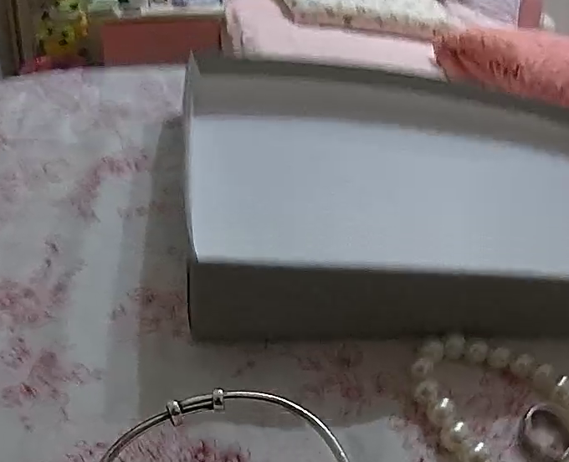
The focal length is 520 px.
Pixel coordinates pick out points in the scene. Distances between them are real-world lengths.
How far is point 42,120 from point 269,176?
15.8 cm

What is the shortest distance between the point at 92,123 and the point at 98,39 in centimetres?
179.3

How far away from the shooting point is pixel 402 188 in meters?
0.266

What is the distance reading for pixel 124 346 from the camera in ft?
0.531

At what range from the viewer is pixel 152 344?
164 millimetres

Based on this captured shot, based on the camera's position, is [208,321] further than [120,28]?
No

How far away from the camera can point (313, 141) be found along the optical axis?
0.974 feet

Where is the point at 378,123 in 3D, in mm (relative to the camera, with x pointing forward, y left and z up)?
(330, -61, 72)

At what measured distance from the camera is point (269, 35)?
5.150ft

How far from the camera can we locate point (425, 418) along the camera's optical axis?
15.4 centimetres

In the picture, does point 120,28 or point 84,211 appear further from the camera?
point 120,28

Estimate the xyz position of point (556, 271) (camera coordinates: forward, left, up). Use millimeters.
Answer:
(231, -135, -13)

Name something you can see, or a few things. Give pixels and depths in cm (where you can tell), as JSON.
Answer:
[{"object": "white pearl bracelet", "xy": [510, 431]}, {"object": "grey tray", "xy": [460, 305], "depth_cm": 17.0}]

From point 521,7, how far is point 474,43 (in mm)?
1116

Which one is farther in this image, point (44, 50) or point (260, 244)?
point (44, 50)

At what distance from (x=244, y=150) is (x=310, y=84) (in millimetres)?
82

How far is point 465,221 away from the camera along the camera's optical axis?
251 millimetres

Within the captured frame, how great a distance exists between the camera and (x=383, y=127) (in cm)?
32.7
